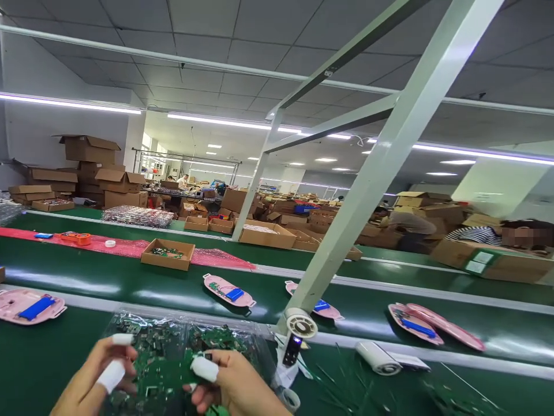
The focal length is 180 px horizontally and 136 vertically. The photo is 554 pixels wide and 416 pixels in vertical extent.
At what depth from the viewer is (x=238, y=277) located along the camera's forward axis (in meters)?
1.216

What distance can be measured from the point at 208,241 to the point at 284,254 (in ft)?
1.743

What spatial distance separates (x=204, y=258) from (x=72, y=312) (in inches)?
22.69

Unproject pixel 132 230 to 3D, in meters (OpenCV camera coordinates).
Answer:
(-0.948, 0.215, 1.008)

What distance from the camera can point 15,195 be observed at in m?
0.657

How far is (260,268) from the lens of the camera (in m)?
0.947

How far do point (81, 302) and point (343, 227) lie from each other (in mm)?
705

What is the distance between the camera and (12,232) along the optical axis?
0.436m

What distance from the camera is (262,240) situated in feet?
4.209

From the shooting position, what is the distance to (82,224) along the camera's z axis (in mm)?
803

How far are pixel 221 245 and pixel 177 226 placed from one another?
0.395m

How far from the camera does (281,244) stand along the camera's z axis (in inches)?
52.95

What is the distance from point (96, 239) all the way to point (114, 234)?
0.399 m

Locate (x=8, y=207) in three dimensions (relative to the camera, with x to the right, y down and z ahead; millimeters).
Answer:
(-1677, -5, 577)

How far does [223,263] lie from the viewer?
87.5 cm

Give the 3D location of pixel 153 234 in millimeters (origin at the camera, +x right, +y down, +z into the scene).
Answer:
(-838, 265, 1113)

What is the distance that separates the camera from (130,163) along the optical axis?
9.821 feet
